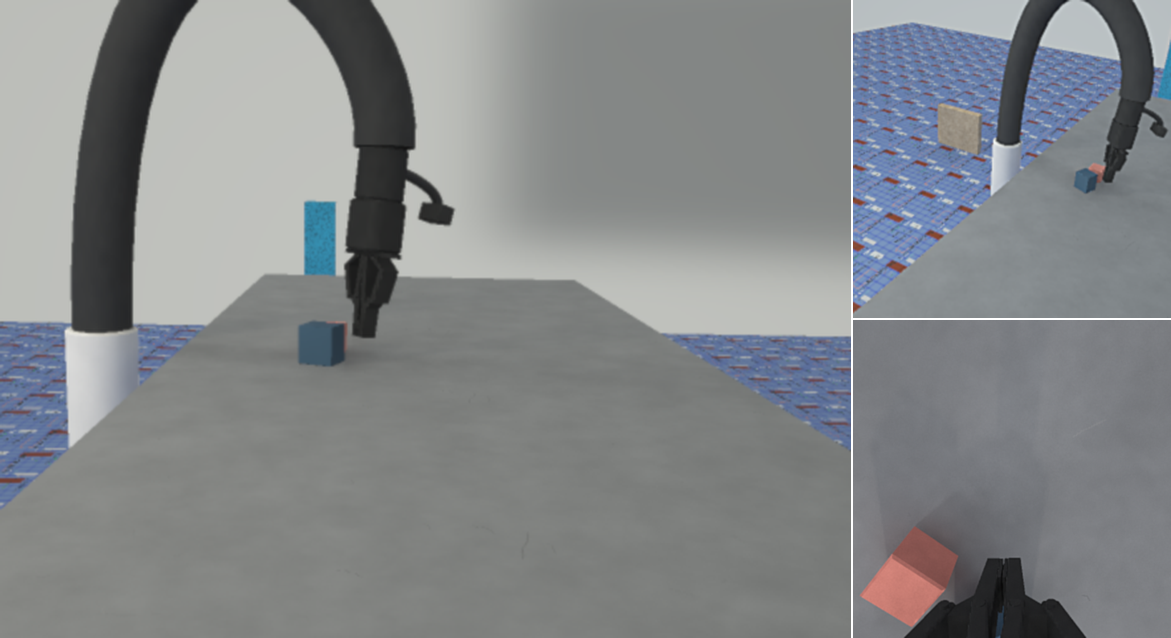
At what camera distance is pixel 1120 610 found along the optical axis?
200mm

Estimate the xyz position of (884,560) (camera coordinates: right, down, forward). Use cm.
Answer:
(-9.1, 5.8, 19.1)

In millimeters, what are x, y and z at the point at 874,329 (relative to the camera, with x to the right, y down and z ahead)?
(-76, -82, 148)

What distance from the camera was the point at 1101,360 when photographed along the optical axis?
0.492ft

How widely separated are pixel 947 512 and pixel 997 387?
0.087 metres

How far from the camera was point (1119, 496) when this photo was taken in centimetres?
17.3

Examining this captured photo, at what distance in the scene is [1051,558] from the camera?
0.188m

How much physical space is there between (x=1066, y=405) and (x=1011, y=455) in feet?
0.145

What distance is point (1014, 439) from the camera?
164mm

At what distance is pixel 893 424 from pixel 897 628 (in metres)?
0.158

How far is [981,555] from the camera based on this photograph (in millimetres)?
188

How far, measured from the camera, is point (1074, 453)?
0.544 feet

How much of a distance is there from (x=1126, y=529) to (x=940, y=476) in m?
0.129

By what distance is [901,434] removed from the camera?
16.4 centimetres

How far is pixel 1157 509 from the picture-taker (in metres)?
0.175

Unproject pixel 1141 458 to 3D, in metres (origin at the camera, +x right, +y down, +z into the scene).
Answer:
(0.081, -0.013, 0.166)
